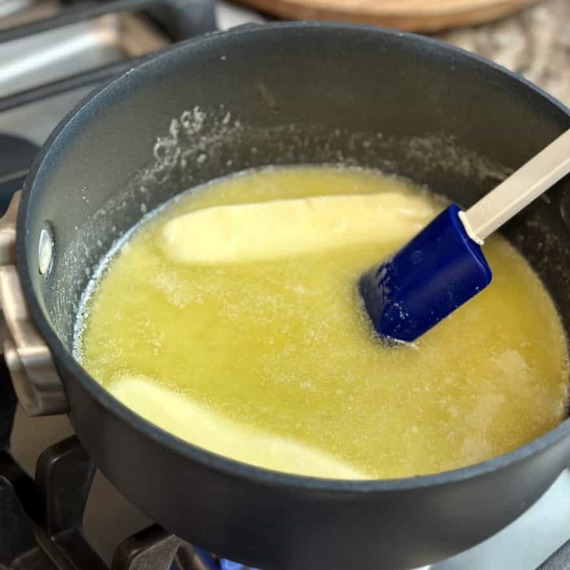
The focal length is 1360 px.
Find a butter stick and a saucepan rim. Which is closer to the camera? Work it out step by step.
Butter stick: at (292, 227), depth ≈ 60.8 cm
Saucepan rim: at (281, 477), depth ≈ 41.2 cm
Compare the depths: 41.2 < 60.8
Closer: saucepan rim
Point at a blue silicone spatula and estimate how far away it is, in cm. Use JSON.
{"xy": [464, 233], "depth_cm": 53.6}
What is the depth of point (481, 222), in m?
0.538
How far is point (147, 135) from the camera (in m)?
0.576
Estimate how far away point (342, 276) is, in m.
0.595
